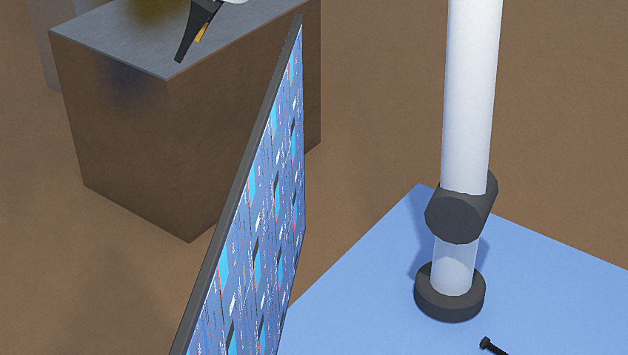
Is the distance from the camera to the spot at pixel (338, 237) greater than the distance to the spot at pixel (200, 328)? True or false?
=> True.
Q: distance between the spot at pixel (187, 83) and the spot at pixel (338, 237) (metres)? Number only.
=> 0.6
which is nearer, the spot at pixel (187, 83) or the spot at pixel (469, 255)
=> spot at pixel (469, 255)
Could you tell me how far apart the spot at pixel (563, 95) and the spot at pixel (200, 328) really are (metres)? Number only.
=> 2.5
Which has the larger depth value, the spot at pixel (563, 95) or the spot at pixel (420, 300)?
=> spot at pixel (563, 95)
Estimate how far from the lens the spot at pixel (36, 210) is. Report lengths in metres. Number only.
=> 2.3
